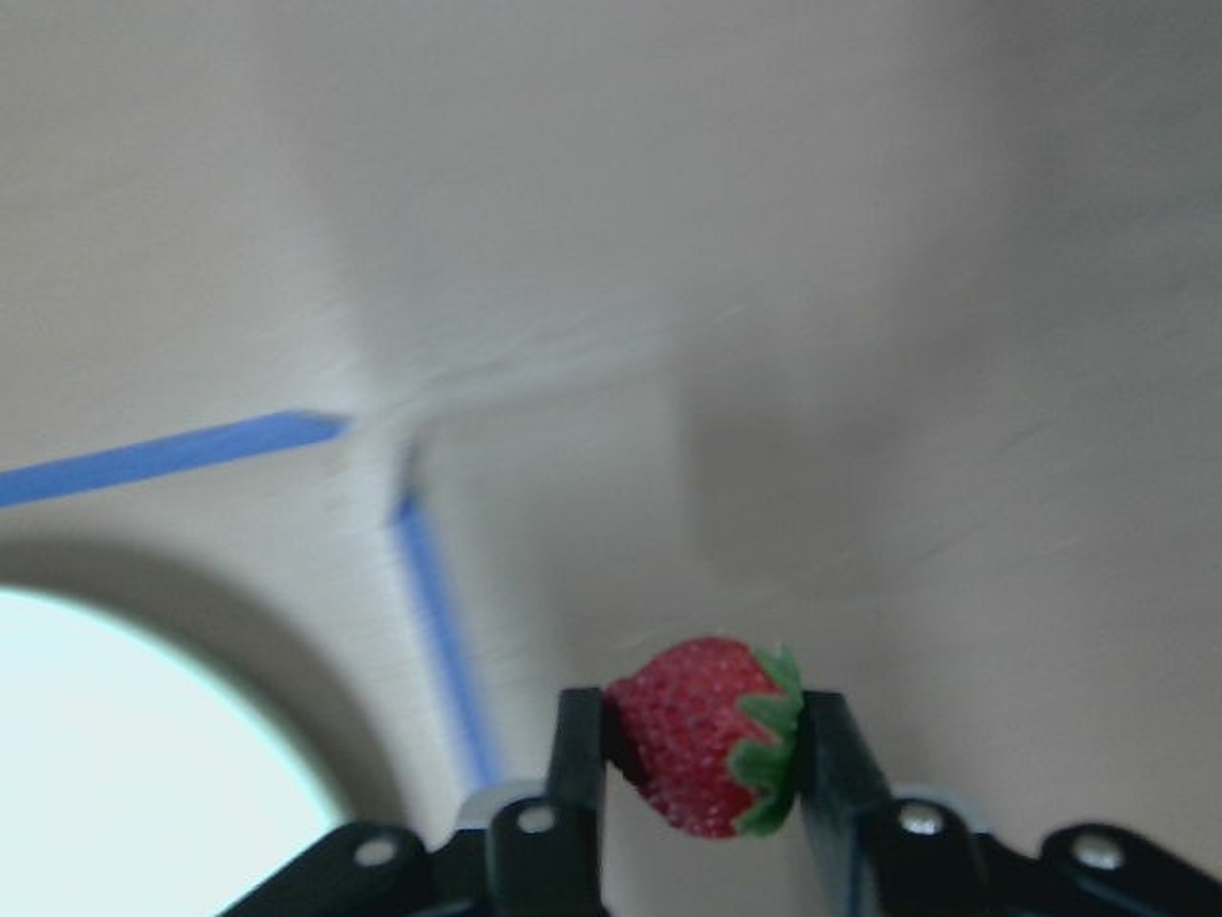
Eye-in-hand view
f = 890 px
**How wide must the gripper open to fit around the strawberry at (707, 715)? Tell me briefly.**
Just about 2.9 centimeters.

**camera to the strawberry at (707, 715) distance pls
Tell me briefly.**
14.9 centimeters from the camera.

